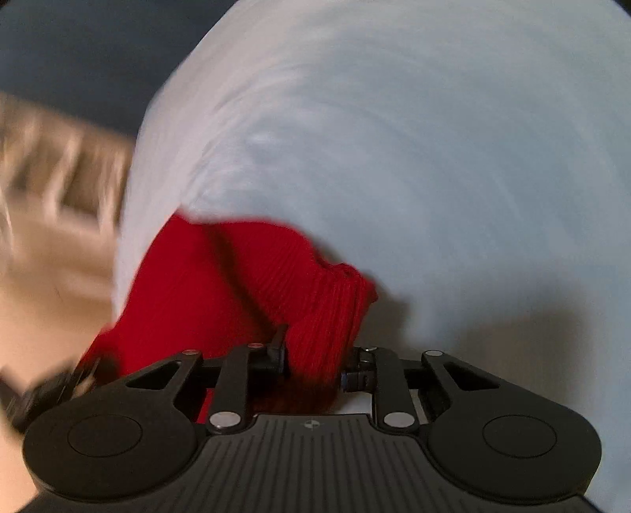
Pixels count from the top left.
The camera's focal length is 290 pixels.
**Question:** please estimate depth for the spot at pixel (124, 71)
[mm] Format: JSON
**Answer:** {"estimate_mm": 789}

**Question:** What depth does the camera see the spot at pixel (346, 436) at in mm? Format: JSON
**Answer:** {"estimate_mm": 53}

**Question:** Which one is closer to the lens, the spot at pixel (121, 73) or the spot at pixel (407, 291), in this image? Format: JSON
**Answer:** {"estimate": "spot at pixel (407, 291)"}

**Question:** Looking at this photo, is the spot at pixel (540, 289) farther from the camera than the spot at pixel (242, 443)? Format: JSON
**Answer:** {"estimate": true}

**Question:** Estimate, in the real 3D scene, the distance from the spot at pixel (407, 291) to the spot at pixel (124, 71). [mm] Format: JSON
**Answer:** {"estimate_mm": 1270}

